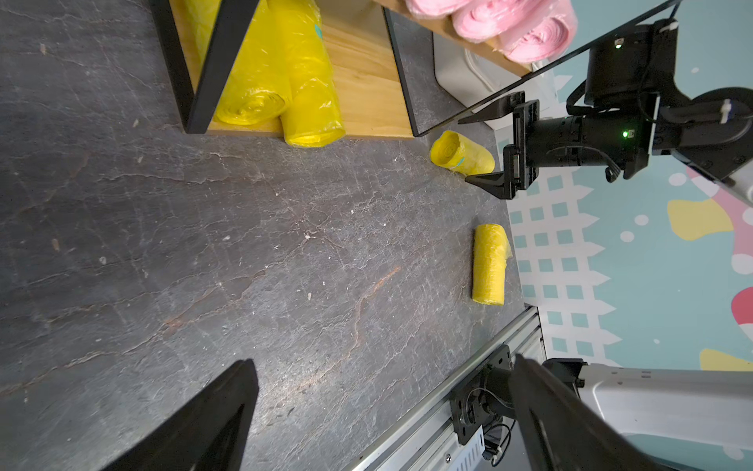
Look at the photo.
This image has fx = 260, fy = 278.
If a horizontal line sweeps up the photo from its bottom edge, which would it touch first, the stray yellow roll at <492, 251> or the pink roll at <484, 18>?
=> the stray yellow roll
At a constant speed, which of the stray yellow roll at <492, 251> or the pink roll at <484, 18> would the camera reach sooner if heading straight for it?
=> the pink roll
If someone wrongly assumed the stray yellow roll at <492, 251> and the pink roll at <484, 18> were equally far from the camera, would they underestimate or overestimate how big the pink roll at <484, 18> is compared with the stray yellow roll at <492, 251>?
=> overestimate
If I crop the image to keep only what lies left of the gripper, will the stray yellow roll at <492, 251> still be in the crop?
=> no
